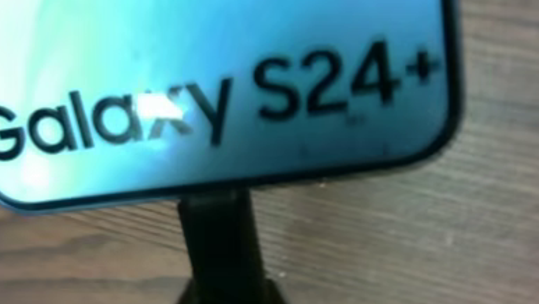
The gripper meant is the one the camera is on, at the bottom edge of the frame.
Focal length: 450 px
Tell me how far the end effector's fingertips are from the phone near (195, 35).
6.0 cm from the fingertips.
